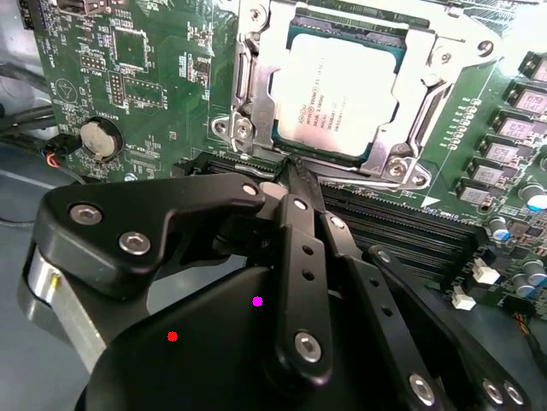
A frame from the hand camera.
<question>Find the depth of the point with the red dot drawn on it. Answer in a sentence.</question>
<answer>It's 6.3 cm away.</answer>
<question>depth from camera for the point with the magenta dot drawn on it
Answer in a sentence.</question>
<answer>It's roughly 7.9 cm from the lens.</answer>
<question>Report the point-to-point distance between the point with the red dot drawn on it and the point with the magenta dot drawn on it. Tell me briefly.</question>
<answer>Looks like 2.3 cm.</answer>
